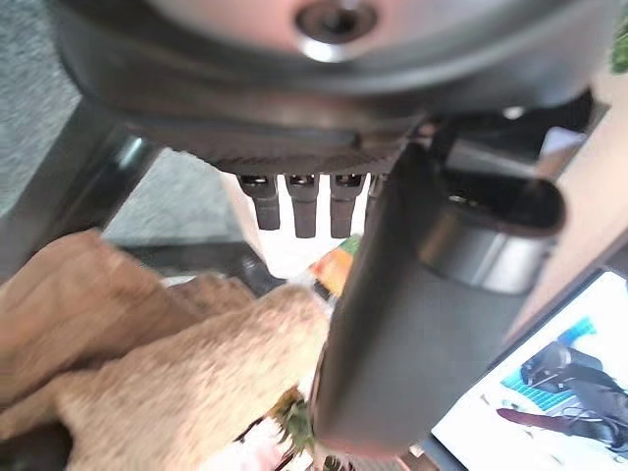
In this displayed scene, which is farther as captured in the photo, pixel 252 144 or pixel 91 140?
pixel 91 140

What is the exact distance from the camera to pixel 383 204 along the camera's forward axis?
0.208 feet

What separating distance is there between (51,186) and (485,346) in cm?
30.5

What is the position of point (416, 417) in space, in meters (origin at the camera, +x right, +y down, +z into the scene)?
(0.023, 0.044, 0.079)

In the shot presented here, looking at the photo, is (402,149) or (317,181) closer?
(402,149)

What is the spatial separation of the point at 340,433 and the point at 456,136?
9.0 centimetres

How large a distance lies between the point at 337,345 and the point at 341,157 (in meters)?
0.05

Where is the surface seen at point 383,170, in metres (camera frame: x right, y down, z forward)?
(0.015, -0.022, 0.081)

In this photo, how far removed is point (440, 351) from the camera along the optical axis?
6.3 cm

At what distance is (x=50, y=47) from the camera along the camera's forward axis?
405mm

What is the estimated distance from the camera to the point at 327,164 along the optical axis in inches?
3.29

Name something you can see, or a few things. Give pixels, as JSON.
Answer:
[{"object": "cloth", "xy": [176, 383]}]

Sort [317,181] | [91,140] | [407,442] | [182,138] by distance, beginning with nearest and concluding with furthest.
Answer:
[182,138] → [407,442] → [317,181] → [91,140]

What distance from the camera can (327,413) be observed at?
0.09m

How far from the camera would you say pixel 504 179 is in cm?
5.1

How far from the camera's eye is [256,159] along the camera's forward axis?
0.280 feet

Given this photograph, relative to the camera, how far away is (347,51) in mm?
48

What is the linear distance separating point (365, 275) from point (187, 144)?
51mm
